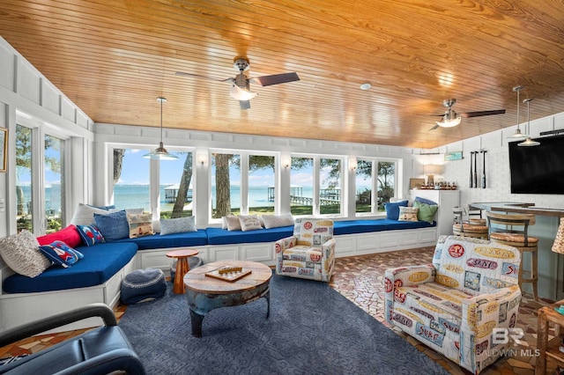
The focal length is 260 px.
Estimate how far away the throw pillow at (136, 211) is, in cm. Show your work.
Edges: (125, 211), (144, 211)
True span ~ 31.8 cm
Apparent span = 144 - 125 = 19 px
Depth = focal length * true span / apparent span = 260 * 31.8 / 19 = 435.2 cm
